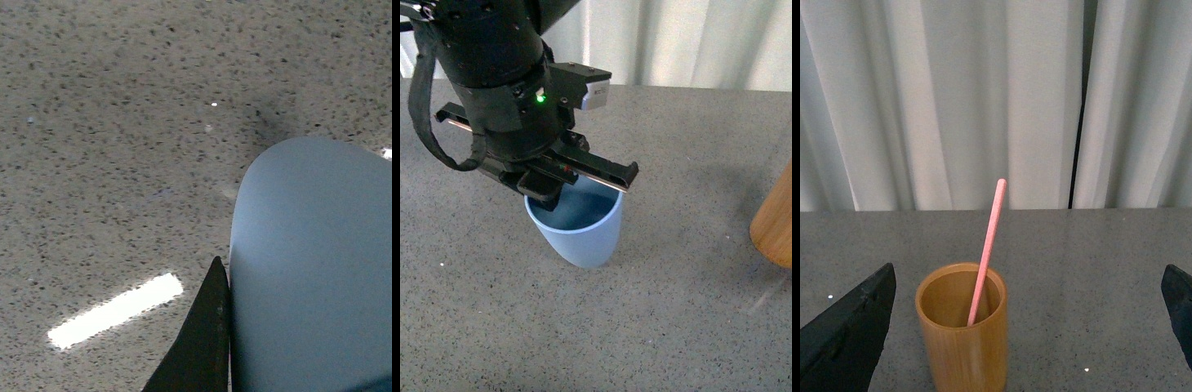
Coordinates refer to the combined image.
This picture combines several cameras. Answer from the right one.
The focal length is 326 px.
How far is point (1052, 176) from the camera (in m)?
0.629
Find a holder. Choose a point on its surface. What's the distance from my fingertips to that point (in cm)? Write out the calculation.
Where the fingertips would meet: at (1020, 273), depth ≈ 10.0 cm
Holder: at (962, 351), depth ≈ 27.4 cm
Forward = object depth − fingertip depth = 27.4 − 10.0 = 17.4 cm
Right of the fingertips ≈ -3.5 cm
Down from the fingertips ≈ 10.6 cm
Straight-line distance = √(forward² + right² + down²) = √(17.4² + (-3.5)² + 10.6²) = 20.7 cm
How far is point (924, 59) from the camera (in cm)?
50.5
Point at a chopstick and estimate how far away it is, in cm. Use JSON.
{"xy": [986, 244], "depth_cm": 31.0}
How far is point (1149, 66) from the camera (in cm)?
55.1
